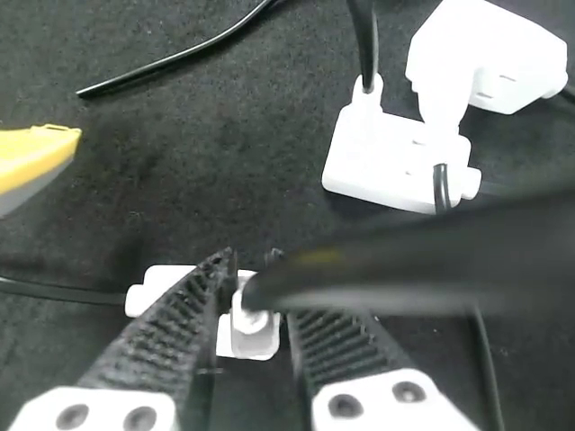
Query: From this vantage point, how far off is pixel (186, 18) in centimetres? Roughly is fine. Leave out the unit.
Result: 18
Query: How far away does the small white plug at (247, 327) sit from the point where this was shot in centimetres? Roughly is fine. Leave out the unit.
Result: 11
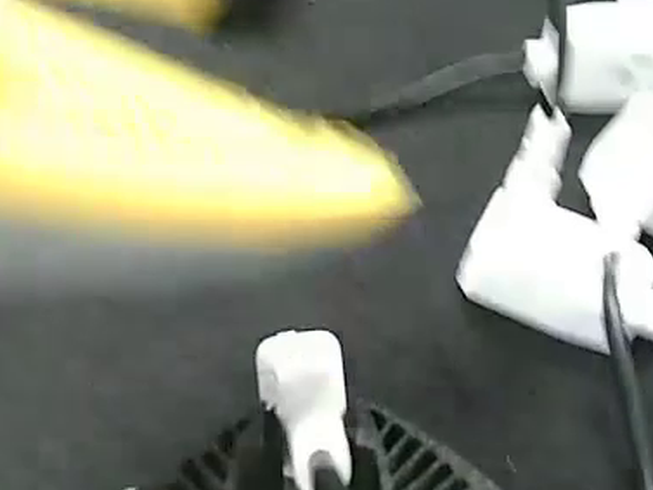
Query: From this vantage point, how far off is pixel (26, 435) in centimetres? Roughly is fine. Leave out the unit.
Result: 20
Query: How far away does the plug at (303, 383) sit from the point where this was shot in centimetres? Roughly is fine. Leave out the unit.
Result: 13
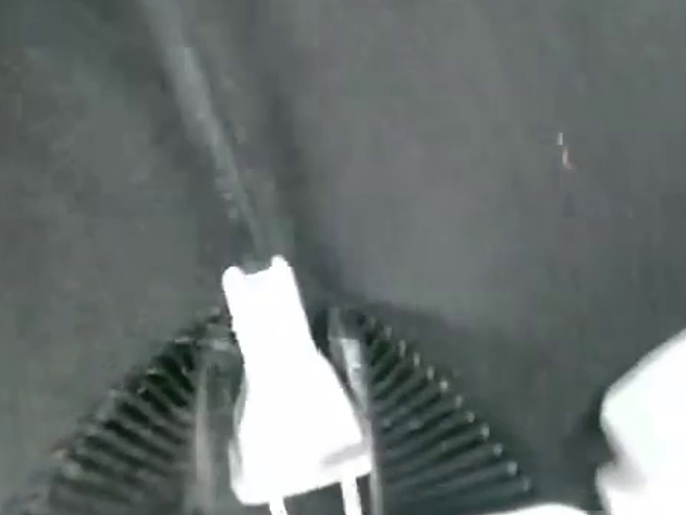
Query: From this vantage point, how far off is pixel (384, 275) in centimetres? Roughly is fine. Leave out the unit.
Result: 12
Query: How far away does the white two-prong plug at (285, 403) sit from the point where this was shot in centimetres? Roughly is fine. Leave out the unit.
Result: 11
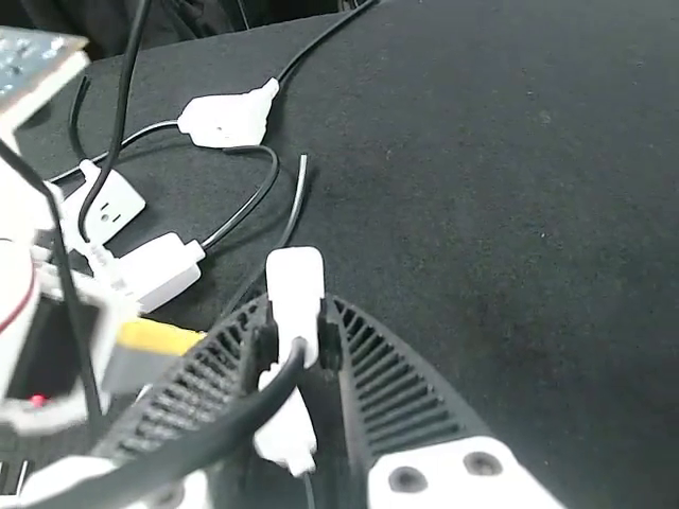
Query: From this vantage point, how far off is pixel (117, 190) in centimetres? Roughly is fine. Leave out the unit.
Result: 29
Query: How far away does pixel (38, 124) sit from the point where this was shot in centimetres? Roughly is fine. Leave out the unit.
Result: 38
